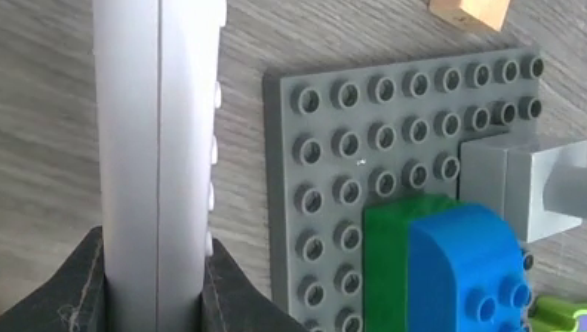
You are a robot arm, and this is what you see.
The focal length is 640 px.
Input: What depth would a depth sensor at the camera report for the grey brick plate seen at <396, 188> (cm)? Digits only.
Output: 23.9
Input: Please report the distance between the lens and the point at <408, 36>. I need it in cm. Digits only.
Output: 24.5
Input: What's the straight distance from the grey-white remote control seen at <160, 40> over to the grey brick plate seen at <396, 188> (cm)? Digits only.
Output: 16.6
Input: The point at <18, 150>: less than 30 centimetres from camera? Answer yes or no.
Output: Yes
Input: Estimate the camera's range to the point at <0, 150>. I need it in cm. Digits only.
Output: 15.9
Input: Distance of the grey-white remote control seen at <160, 40> from the lens (cm)? Digits only.
Output: 8.4
